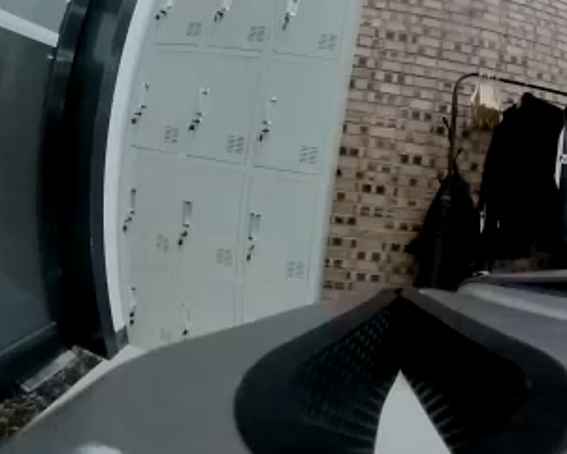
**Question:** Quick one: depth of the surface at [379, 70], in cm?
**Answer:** 125.2

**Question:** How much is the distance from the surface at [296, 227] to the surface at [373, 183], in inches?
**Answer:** 21.3

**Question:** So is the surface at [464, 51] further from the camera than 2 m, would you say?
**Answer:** nope

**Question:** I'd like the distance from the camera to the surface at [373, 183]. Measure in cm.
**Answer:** 139.8

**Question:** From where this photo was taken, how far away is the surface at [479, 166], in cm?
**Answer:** 122.6

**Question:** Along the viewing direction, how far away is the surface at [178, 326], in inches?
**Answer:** 53.3

